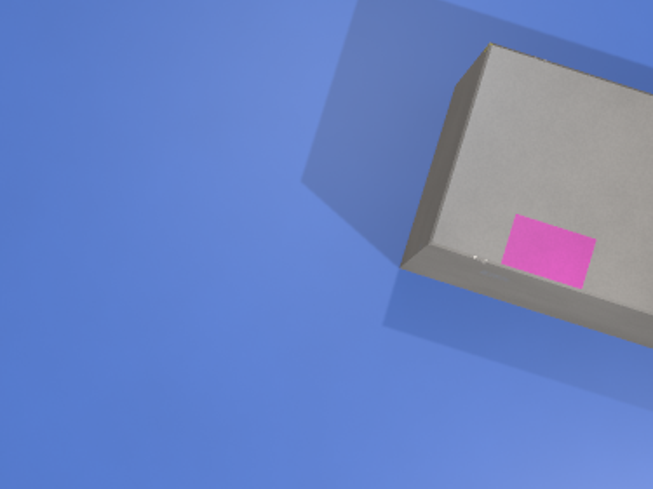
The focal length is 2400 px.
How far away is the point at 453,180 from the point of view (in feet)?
2.278

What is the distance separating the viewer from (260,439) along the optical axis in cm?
75.8

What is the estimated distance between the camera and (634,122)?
700mm

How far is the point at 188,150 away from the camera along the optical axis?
0.766m

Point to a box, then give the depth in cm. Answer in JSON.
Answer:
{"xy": [629, 213], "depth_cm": 69.7}

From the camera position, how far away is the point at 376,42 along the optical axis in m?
0.775

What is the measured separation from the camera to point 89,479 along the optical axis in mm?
753

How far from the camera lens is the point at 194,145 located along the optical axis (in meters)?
0.766
